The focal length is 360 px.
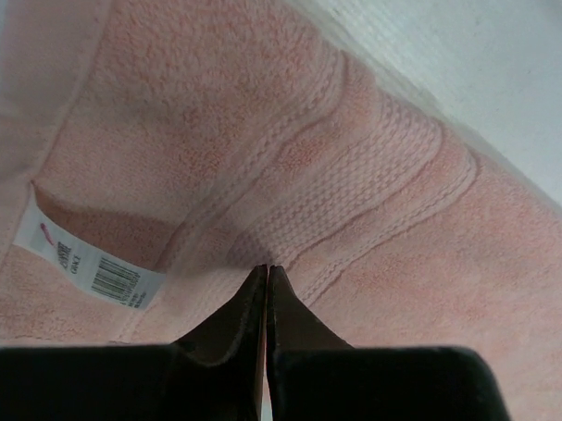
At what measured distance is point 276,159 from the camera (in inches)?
5.40

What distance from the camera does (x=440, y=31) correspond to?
0.114 m

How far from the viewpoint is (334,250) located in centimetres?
16.2

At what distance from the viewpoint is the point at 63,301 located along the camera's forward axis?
160 millimetres

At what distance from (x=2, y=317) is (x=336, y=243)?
0.477 feet

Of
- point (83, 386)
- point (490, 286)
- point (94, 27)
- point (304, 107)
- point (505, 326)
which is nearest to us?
point (83, 386)

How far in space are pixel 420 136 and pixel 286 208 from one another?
0.194 ft

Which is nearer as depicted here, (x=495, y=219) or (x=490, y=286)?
(x=495, y=219)

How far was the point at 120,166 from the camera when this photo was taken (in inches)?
5.27

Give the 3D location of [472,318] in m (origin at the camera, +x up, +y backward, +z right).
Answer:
(-0.061, -0.198, 0.108)

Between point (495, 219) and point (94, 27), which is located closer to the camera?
point (94, 27)

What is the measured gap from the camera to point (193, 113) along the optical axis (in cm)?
12.6

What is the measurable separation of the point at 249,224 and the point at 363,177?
0.050 meters

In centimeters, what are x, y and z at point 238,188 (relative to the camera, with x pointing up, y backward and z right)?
(0.9, -14.0, -1.6)

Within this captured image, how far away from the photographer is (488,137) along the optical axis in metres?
0.141

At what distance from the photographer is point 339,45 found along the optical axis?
11.6 cm

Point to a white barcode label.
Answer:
(90,263)

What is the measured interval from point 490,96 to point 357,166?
5.5cm
